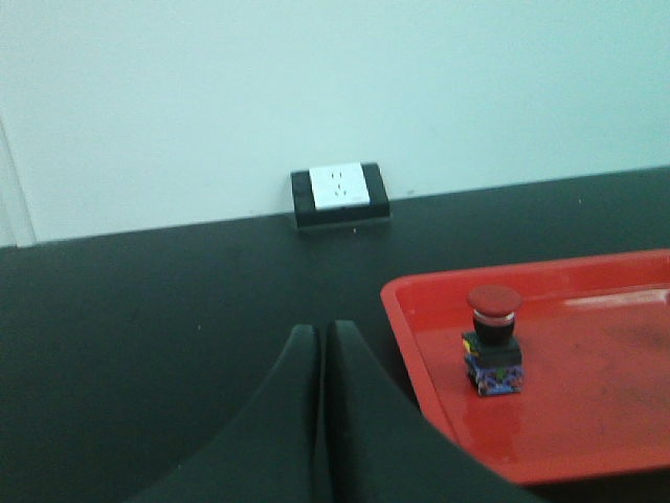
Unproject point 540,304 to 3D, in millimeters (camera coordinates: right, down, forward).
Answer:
(213, 75, 514)

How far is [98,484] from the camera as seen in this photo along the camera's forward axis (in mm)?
356

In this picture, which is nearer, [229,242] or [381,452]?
[381,452]

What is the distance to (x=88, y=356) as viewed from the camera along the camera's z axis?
0.51 metres

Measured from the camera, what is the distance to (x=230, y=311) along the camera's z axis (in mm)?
567

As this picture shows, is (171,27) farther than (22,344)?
Yes

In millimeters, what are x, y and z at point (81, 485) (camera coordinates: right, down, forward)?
(-167, 176, 356)

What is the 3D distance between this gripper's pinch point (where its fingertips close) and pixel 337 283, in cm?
48.8

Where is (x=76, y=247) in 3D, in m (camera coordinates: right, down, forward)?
(-0.383, 0.029, 0.805)

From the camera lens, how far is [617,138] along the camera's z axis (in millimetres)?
896

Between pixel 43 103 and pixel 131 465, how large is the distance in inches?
24.15

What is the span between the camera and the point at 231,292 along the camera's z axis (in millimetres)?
610

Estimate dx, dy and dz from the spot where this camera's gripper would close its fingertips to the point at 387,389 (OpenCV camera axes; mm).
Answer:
(10, -3, -33)

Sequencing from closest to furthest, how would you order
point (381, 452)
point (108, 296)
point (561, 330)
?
point (381, 452) → point (561, 330) → point (108, 296)

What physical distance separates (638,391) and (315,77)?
1.988 feet

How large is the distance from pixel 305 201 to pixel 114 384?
415 millimetres

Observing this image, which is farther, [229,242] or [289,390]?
[229,242]

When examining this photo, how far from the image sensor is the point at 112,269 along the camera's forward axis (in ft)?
2.33

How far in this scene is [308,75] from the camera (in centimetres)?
80.7

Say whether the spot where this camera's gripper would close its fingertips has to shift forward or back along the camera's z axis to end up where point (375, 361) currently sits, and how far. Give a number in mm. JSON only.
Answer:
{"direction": "back", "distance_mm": 25}

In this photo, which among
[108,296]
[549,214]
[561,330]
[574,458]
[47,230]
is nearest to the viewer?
[574,458]

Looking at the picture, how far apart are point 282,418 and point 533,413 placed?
0.35 meters

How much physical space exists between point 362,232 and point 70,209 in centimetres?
47.4

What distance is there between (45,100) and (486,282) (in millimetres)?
680

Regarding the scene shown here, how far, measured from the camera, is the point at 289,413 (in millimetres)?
80

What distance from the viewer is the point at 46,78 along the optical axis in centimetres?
76.9

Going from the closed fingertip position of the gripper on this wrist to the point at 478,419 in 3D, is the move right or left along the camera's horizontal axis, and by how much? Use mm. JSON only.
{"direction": "right", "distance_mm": 110}
